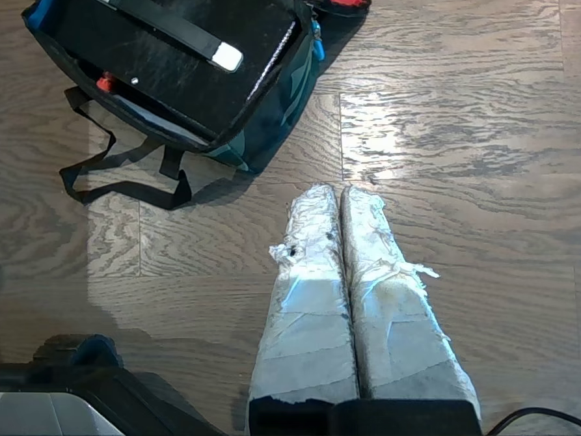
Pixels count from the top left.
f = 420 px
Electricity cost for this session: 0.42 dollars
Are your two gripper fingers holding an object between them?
No, they're holding nothing.
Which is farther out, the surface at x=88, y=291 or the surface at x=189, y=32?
The surface at x=88, y=291
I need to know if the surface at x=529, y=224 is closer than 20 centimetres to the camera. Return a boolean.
False
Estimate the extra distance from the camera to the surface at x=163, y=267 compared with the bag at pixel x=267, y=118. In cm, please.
10.3 centimetres
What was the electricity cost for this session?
0.42 dollars
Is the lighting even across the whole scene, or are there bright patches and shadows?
Bright patches and shadows
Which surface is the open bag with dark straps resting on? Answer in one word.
Floor
